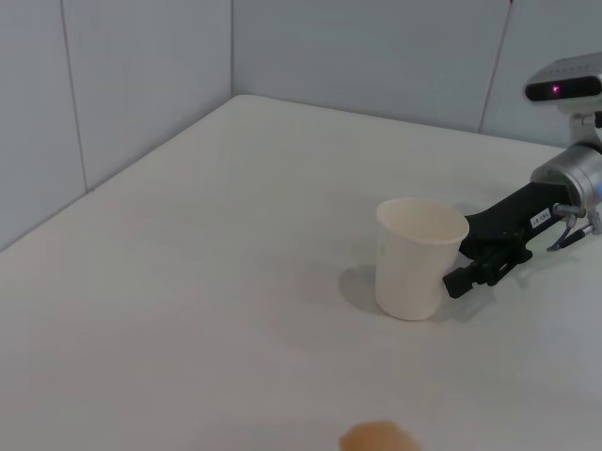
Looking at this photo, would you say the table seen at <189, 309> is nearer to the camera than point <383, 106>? Yes.
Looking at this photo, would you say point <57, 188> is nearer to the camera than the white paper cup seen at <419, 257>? No.
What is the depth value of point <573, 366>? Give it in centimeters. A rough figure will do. Approx. 45 cm.
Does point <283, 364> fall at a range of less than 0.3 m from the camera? No.
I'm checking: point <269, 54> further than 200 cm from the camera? No.
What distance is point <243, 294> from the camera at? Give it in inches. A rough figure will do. Approx. 19 in.
